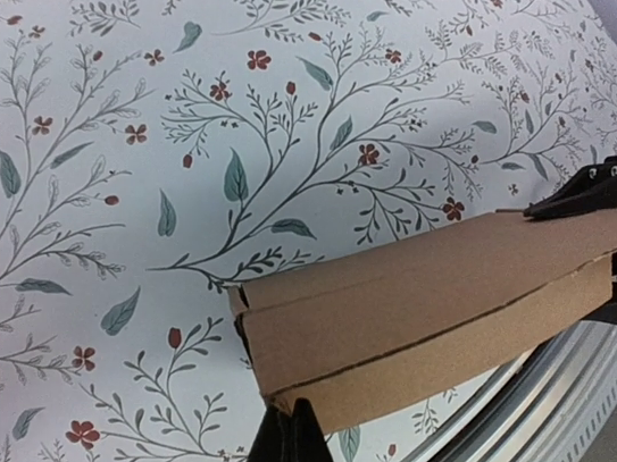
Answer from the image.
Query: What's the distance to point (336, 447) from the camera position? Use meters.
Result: It's roughly 0.214 meters from the lens.
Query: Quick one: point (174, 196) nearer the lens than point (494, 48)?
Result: yep
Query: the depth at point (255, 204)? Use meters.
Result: Roughly 0.222 meters from the viewpoint.
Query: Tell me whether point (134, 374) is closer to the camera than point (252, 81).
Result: yep
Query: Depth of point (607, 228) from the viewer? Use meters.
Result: 0.131 meters, roughly.
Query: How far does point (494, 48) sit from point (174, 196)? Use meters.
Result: Looks like 0.311 meters.
